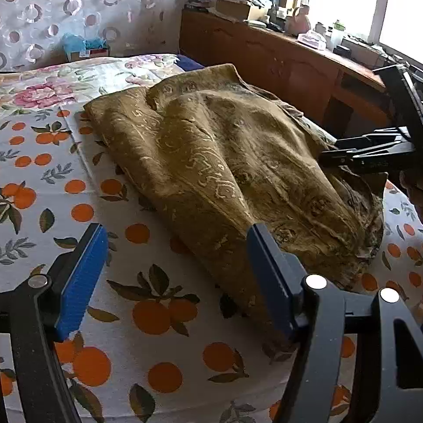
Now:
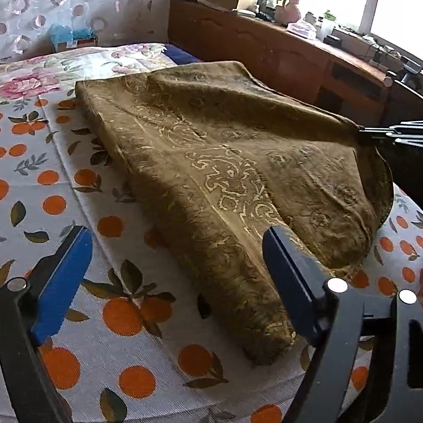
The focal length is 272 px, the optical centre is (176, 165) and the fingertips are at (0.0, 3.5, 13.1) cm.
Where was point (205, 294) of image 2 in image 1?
[230, 295]
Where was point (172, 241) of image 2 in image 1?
[191, 246]
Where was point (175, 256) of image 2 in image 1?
[198, 261]
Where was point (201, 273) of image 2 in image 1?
[216, 274]
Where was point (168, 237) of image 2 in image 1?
[188, 243]
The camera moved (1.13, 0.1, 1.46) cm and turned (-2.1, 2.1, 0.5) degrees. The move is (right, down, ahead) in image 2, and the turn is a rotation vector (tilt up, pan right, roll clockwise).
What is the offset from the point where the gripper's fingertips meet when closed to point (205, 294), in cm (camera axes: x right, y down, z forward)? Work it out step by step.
In image 1: (230, 295)
Lens distortion: too large to triangulate
Depth by eye ≈ 15.1 cm
Right of the camera ≈ 1.8 cm
Down from the camera ≈ 7.9 cm
From the fingertips = (right, down, depth) - fingertips = (1.8, 7.9, 15.1) - (0.0, 3.5, 13.1) = (1.8, 4.4, 2.0) cm
Between the fingers? no
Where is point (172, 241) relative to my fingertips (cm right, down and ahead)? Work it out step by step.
In image 1: (191, 246)
Lens distortion: too large to triangulate
Depth by eye ≈ 17.5 cm
Right of the camera = (x - centre x) * depth / focal length = (172 - 176) * 17.5 / 272 = -0.3 cm
Down from the camera = (y - centre y) * depth / focal length = (241 - 165) * 17.5 / 272 = 4.9 cm
From the fingertips = (right, down, depth) - fingertips = (-0.3, 4.9, 17.5) - (0.0, 3.5, 13.1) = (-0.3, 1.4, 4.4) cm
Between the fingers? no
